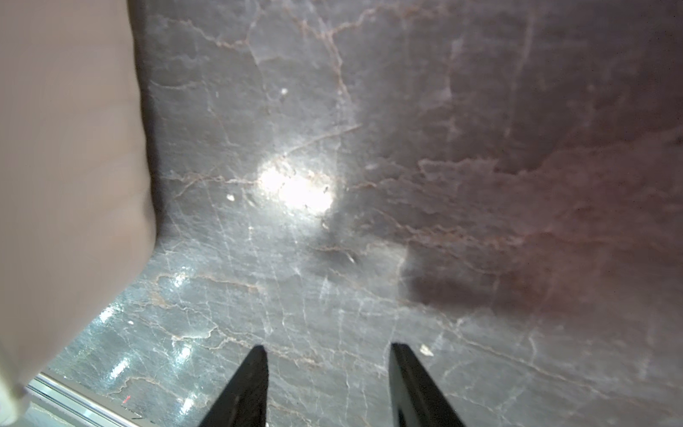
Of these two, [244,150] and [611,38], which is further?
[244,150]

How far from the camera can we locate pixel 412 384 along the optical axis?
79mm

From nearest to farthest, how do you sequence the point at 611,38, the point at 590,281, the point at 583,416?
the point at 611,38 → the point at 590,281 → the point at 583,416

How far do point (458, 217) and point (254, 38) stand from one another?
7.9 cm

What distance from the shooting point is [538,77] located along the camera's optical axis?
0.070 m

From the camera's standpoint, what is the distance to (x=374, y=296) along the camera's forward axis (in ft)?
0.371

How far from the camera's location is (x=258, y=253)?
0.119 m

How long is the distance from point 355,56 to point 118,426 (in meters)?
0.357

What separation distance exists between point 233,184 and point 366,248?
5.4cm

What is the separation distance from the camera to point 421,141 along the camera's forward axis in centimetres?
8.3

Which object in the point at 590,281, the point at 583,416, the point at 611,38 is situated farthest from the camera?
the point at 583,416

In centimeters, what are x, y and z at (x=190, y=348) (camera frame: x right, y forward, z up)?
(-8.8, 16.7, -7.3)

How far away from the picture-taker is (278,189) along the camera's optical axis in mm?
102

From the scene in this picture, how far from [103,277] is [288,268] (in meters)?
0.063

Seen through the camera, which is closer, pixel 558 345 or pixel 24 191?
pixel 24 191

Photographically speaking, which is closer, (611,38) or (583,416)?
(611,38)

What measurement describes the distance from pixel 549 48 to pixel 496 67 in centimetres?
1.1

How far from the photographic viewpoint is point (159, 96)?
9.7 centimetres

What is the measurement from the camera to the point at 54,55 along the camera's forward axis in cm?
6.3

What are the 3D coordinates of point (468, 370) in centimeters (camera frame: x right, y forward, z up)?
(5.0, 11.8, -5.7)

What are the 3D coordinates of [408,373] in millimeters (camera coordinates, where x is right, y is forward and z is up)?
(18, 82, -41)

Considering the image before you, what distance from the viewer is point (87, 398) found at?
254 mm

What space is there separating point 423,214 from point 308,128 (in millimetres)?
44
